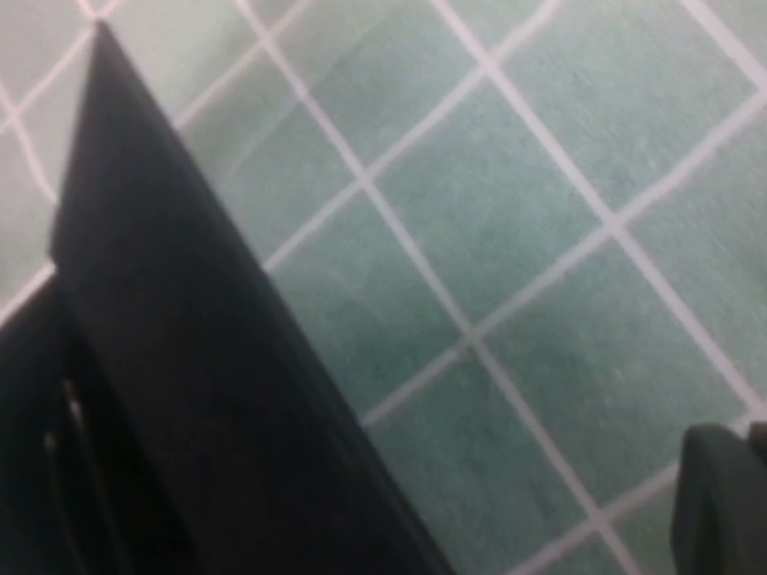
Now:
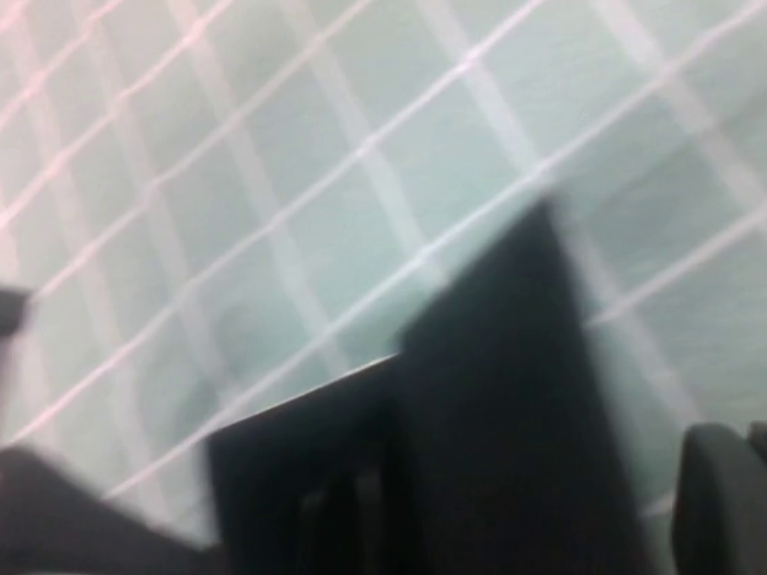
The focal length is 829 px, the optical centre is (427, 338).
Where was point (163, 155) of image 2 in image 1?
out of view
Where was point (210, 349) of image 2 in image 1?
out of view
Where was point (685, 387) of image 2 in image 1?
[436, 255]
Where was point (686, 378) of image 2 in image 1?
[437, 245]
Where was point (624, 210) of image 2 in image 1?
[372, 73]
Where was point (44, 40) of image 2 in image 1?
out of view
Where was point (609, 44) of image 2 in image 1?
out of view
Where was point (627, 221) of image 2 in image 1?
[375, 84]
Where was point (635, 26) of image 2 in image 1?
out of view
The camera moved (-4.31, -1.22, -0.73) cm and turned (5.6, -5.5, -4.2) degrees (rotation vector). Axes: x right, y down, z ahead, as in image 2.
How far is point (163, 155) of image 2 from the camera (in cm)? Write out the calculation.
Match in image 1: out of view, so can't triangulate
Estimated depth ≈ 31.4 cm
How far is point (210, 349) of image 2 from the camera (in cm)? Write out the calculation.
Match in image 1: out of view, so can't triangulate
Estimated depth ≈ 28.5 cm
